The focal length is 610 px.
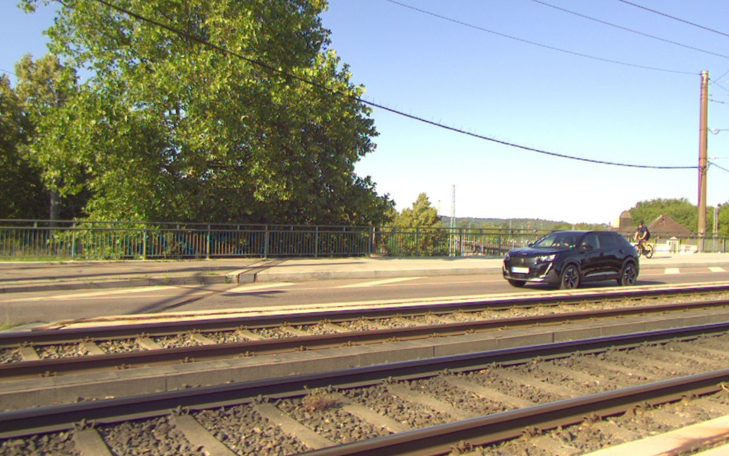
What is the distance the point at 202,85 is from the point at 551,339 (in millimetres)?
14943

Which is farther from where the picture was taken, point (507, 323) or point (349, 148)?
point (349, 148)

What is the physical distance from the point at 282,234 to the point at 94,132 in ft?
27.7

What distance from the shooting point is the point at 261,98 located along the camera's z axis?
20.8m

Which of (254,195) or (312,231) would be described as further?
(312,231)

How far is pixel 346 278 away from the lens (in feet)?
56.2

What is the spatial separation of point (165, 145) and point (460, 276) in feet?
32.9

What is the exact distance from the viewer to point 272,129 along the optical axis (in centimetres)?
2123

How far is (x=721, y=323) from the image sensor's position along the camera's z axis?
370 inches

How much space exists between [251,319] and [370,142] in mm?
19250

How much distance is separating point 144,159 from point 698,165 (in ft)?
121

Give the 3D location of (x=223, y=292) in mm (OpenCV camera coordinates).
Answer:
(-2979, 1323, 12589)

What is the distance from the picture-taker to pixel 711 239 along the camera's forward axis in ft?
139

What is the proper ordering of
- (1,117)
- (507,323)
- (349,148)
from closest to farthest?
(507,323) < (349,148) < (1,117)

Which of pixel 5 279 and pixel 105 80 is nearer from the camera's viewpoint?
pixel 5 279

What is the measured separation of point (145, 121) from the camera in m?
18.4

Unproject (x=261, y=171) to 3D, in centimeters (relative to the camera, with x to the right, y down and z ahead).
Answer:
(-346, -182, 2013)

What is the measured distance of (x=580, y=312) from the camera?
33.1 feet

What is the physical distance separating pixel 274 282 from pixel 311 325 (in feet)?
23.5

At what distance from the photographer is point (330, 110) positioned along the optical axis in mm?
21434

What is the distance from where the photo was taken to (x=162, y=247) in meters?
19.8

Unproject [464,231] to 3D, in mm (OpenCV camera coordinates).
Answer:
(4458, 167, 28641)

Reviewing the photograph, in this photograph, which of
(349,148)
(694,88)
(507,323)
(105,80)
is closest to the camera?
(507,323)
